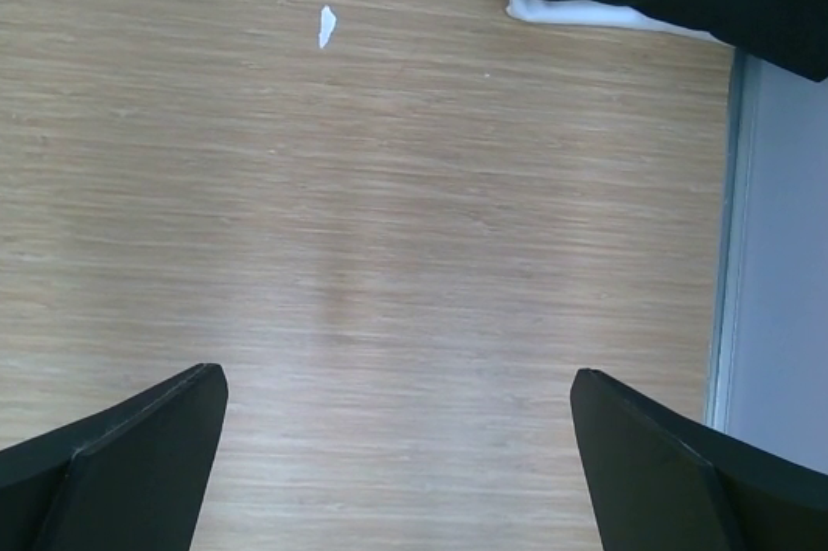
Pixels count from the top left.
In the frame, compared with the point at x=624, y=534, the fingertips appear higher.
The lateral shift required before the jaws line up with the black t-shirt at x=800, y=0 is 0.251 m to the right.
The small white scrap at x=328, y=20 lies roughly 0.350 m from the fingertips.
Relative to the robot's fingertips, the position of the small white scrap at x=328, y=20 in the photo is higher.
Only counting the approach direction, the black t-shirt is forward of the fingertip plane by 0.309 m.
